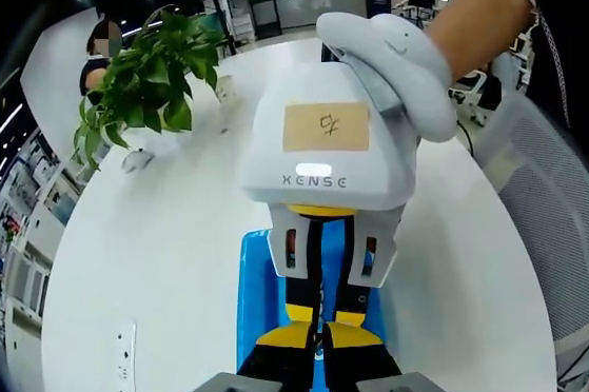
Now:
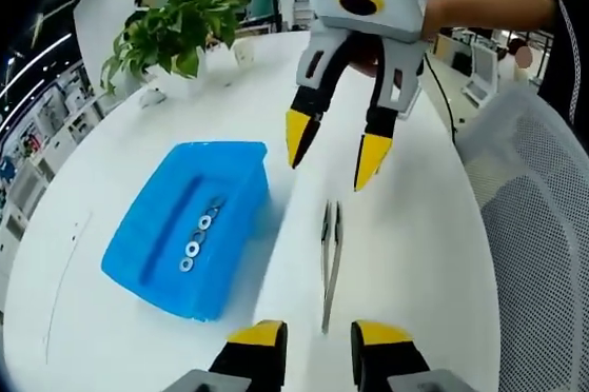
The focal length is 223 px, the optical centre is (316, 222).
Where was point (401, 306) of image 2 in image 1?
[487, 313]
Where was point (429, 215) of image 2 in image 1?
[481, 237]
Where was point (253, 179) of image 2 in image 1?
hidden
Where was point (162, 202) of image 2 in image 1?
[256, 304]
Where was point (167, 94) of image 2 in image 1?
[154, 153]
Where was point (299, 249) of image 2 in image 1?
[411, 302]
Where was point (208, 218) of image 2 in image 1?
hidden
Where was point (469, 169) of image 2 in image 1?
[485, 175]
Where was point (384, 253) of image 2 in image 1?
[466, 281]
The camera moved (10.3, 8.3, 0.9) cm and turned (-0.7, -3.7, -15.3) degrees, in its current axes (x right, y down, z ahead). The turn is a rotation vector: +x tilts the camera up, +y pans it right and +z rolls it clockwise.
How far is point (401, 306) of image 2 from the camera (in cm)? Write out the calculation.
Same point in image 1: (487, 313)
Lens distortion: too large to triangulate
Estimated depth ≈ 16.3 cm
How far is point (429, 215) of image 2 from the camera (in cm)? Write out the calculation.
Same point in image 1: (481, 237)
Lens distortion: too large to triangulate
Estimated depth ≈ 21.4 cm
